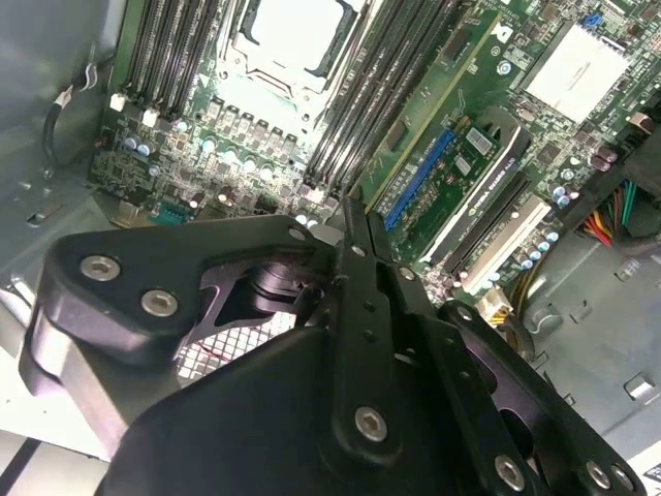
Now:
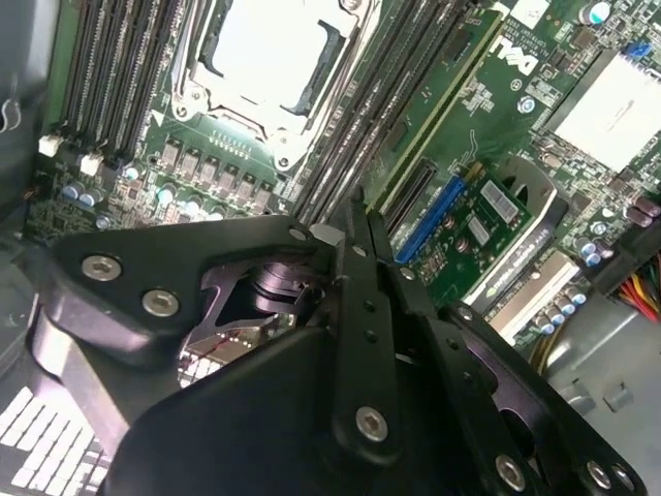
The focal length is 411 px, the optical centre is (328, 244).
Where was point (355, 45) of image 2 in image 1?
[365, 19]
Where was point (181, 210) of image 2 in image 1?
[219, 159]
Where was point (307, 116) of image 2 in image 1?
[325, 77]
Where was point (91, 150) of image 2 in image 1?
[150, 106]
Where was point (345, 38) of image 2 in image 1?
[357, 13]
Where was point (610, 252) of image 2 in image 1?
[577, 194]
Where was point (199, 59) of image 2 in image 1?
[240, 31]
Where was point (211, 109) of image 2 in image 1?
[248, 72]
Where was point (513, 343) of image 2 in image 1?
[498, 278]
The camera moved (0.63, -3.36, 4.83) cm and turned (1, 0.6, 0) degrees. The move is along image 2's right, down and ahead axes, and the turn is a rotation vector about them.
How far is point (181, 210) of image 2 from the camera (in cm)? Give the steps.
Same point in image 1: (219, 159)
Lens distortion: small
Corrected for the turn = (219, 159) rotated by (-1, -0.6, 0) degrees = (215, 166)
Disparity in y = 166 - 210 = -44 px
Pixels from centre = 166 - 244 = -78 px
Depth = (focal length * move down - pixels from centre * move ahead) / disparity = (411 * (-3.36) - (-78) * 4.83) / (-44) = (-1380.96 - (-376.74)) / (-44) = -1004.22 / (-44) = 22.8 cm
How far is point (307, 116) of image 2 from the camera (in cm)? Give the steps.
Same point in image 1: (325, 77)
Lens distortion: small
Corrected for the turn = (325, 77) rotated by (-1, -0.6, 0) degrees = (321, 85)
Disparity in y = 85 - 116 = -31 px
Pixels from centre = 85 - 244 = -159 px
Depth = (focal length * move down - pixels from centre * move ahead) / disparity = (411 * (-3.36) - (-159) * 4.83) / (-31) = (-1380.96 - (-767.97)) / (-31) = -612.99 / (-31) = 19.8 cm
